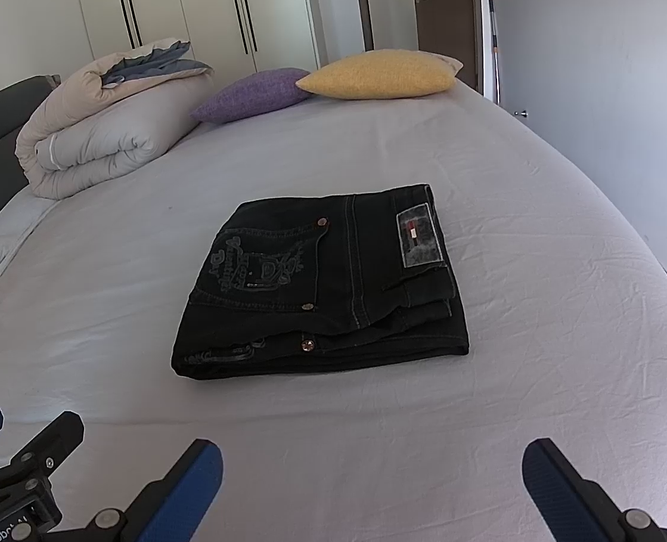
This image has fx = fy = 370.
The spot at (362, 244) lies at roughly 0.387 m from the camera.
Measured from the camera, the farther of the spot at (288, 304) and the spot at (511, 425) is the spot at (288, 304).
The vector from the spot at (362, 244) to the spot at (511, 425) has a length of 0.233 m.
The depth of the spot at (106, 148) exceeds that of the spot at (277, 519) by 0.712 m.
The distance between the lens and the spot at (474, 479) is 0.206 m.
